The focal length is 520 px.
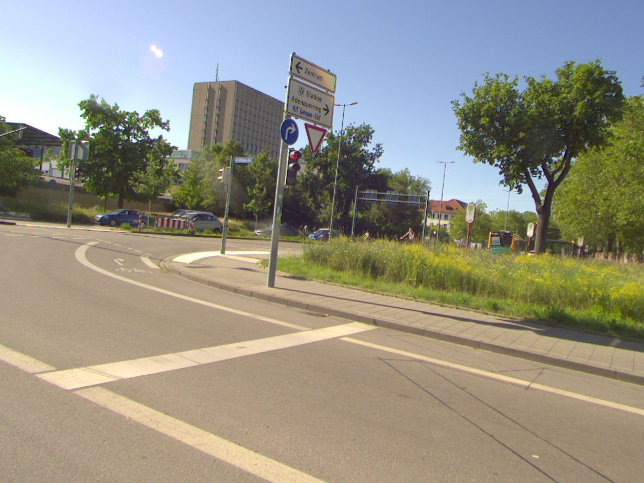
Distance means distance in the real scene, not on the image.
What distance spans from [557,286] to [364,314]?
18.5 feet

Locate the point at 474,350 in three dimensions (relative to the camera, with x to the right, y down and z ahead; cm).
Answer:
(249, 171, 841)

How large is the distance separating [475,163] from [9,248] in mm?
22360

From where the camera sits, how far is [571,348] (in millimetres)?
8856

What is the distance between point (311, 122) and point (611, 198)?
37610mm

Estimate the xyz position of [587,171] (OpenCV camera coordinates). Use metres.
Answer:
(24.61, -6.23, 47.64)

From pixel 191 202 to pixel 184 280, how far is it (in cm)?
5248

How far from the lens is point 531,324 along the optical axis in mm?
10898

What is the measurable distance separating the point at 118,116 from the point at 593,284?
5049 cm

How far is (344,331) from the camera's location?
28.6ft

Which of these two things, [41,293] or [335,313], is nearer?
[41,293]

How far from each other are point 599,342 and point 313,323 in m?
5.43

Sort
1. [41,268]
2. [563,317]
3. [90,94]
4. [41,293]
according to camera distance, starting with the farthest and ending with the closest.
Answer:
1. [90,94]
2. [41,268]
3. [563,317]
4. [41,293]

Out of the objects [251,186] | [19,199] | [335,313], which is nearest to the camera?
[335,313]

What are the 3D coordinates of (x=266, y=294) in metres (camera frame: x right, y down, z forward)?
(-1.20, 1.10, 11.24)

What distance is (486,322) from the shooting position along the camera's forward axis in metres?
10.5

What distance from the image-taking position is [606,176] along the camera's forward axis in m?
45.3

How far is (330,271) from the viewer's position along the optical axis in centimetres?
1543

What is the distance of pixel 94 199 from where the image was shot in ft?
208

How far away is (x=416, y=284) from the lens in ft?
46.2

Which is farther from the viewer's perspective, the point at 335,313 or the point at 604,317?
the point at 604,317

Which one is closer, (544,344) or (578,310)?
(544,344)

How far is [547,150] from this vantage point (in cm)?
2360
